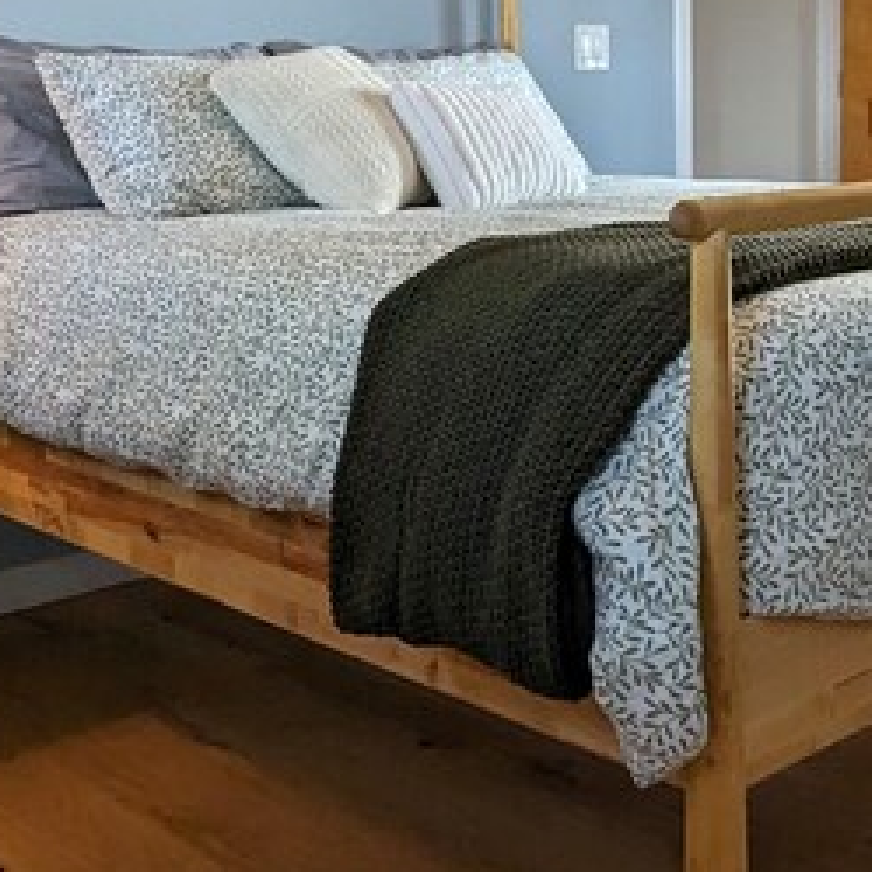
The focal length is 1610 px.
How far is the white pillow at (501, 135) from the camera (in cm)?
295.5
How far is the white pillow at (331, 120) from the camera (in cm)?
284.2
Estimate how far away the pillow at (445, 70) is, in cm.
332.2
